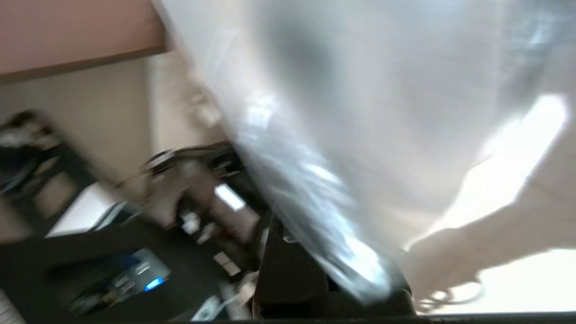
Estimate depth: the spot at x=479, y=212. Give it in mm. It's 528 millimetres away.
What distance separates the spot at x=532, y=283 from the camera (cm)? Approximately 52.8 centimetres.
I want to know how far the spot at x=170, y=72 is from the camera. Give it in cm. Around 86.1 centimetres.
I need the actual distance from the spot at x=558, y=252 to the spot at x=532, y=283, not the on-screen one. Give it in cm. ~8.8 centimetres
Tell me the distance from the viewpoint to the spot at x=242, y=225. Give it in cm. The camera is 52.6 centimetres from the spot at x=242, y=225.
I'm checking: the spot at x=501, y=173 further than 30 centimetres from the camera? yes
